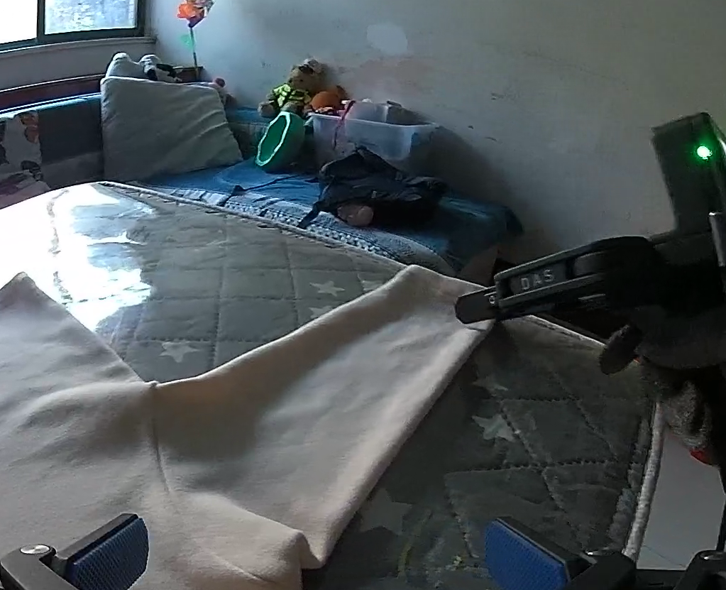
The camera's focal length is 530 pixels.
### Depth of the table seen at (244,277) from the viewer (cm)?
39.3

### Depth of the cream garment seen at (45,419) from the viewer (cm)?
21.2

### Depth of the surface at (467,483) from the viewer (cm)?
22.1

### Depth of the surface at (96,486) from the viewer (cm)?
18.2

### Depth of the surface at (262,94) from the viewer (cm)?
241.6

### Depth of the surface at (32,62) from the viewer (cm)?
214.8

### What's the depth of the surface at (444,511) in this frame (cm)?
20.4

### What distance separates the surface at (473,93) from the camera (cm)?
188.3

